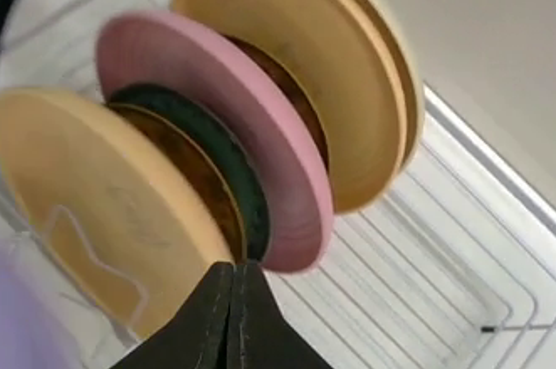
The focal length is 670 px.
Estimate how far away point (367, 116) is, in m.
0.419
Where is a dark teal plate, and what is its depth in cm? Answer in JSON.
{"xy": [220, 138], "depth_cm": 38.6}
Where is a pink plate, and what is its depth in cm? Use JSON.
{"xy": [283, 176], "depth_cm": 37.7}
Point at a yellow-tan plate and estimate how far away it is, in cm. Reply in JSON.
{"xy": [98, 210], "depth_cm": 38.2}
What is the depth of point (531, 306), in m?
0.563
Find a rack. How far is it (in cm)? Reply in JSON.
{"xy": [459, 269], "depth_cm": 55.8}
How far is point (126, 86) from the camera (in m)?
0.422
